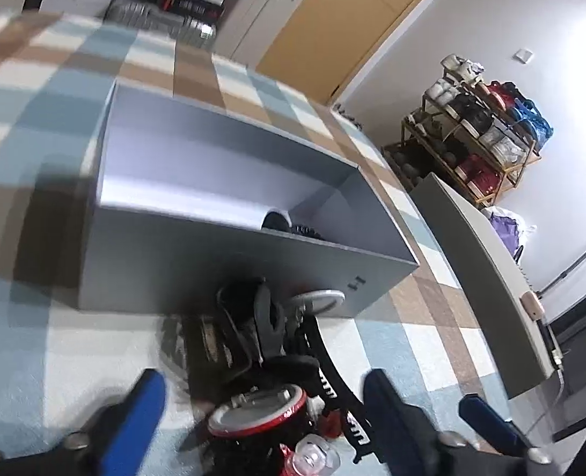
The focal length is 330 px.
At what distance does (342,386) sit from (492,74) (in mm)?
2143

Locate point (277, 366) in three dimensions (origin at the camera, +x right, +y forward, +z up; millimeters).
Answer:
(-6, 121, -50)

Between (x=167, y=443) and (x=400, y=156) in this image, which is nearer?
(x=167, y=443)

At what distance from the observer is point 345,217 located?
252 mm

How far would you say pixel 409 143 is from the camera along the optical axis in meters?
1.800

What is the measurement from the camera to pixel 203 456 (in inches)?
4.35

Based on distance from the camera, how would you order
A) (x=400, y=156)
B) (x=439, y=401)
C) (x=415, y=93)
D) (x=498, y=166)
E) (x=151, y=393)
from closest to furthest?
(x=151, y=393)
(x=439, y=401)
(x=498, y=166)
(x=400, y=156)
(x=415, y=93)

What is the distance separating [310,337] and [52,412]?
0.132 metres

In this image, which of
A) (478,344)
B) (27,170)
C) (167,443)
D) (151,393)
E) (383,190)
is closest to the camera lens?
(151,393)

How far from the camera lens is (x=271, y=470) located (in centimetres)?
10.8

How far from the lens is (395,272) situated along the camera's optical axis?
0.192m

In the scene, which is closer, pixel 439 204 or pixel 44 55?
pixel 44 55

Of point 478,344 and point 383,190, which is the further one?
point 383,190

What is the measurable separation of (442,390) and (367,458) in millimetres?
125

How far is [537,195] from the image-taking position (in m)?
1.311

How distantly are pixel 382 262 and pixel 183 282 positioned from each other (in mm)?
106

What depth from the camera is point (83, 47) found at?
0.290m

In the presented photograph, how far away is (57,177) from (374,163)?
1.584 ft

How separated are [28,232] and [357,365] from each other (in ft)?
0.688

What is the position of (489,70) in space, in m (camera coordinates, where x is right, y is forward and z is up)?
(1.203, 1.569, 1.073)

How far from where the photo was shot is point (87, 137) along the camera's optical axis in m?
0.195

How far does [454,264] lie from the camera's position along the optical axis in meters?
0.520

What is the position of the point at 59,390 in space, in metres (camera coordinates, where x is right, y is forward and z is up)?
(-0.090, 0.093, -0.056)
